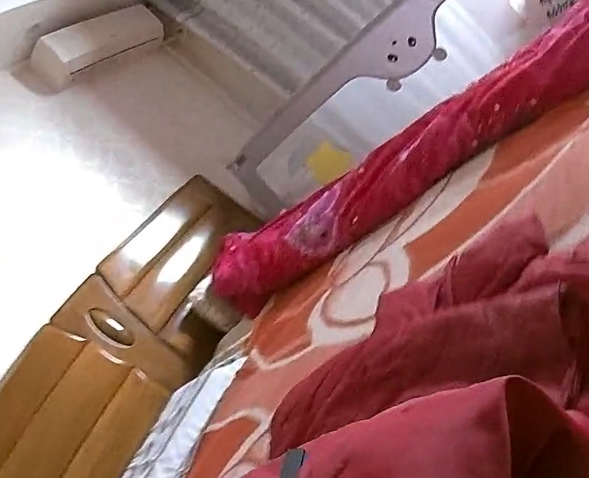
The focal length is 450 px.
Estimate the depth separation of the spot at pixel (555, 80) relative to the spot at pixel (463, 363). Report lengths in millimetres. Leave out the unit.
476

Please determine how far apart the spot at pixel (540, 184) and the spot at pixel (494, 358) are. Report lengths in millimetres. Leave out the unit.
425

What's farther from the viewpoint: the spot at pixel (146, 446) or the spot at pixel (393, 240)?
spot at pixel (146, 446)

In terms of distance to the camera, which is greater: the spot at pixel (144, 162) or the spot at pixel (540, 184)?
spot at pixel (144, 162)

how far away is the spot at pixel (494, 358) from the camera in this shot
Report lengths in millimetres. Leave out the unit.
297

